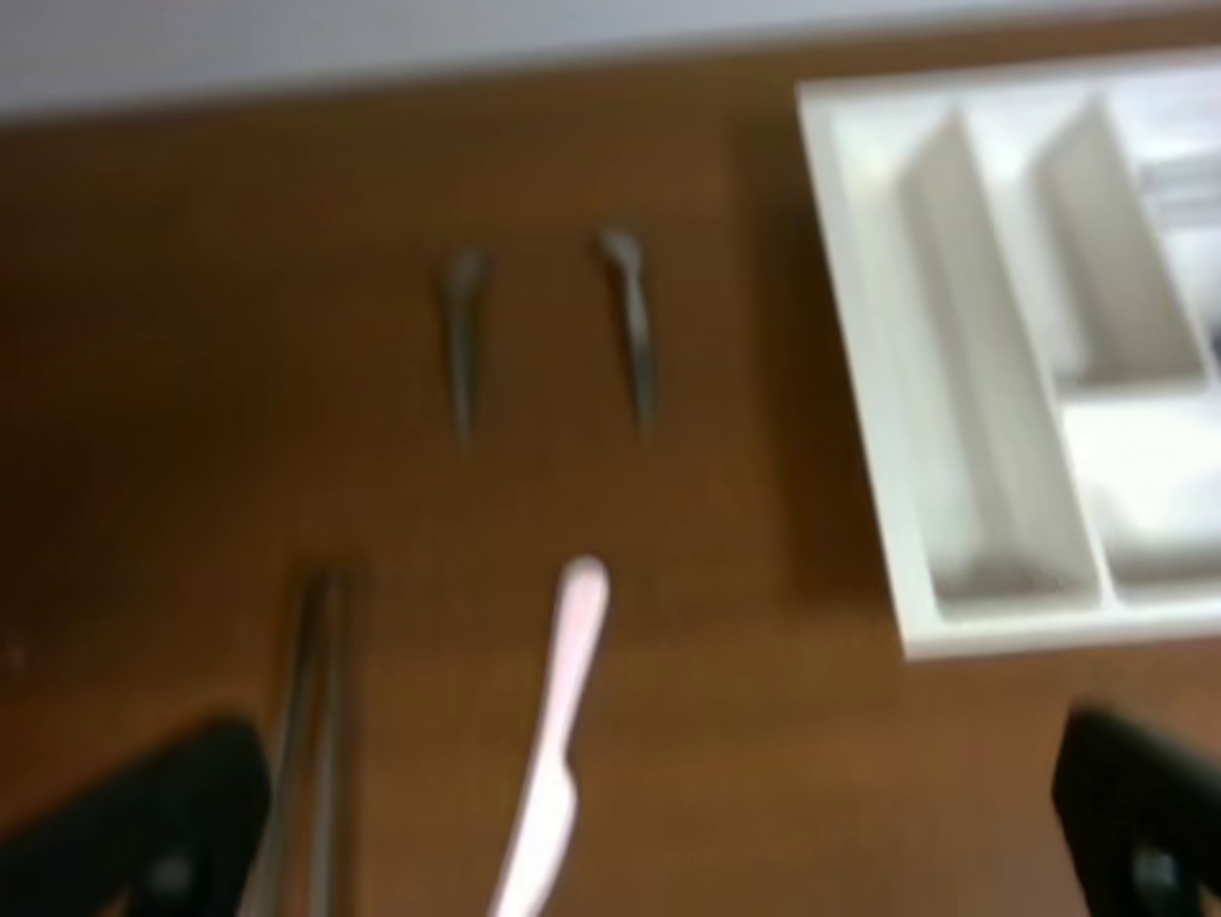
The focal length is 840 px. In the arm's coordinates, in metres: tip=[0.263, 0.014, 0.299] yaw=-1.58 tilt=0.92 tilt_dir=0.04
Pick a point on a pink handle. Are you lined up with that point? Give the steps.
Pink handle: pixel (580, 598)
Spot straight below the gripper: (703, 840)
Gap right in the image ~ -0.060 m
Gap up in the image ~ 0.109 m
Image right, in the arm's axes = (cos(yaw), sin(yaw)) = (cos(-1.58), sin(-1.58)) = (-0.009, -1.000)
Image up, in the arm's axes = (-sin(yaw), cos(yaw)) = (1.000, -0.009)
Move = gap right * image right + gap up * image up = -0.060 * (-0.009, -1.000) + 0.109 * (1.000, -0.009) = (0.110, 0.059) m
Target = tip + move = (0.263, 0.014) + (0.110, 0.059) = (0.373, 0.073) m
Distance to move = sqrt(0.110**2 + 0.059**2) = 0.125 m
Lined up (within 0.02 m)? 0.125 >= 0.02, so no
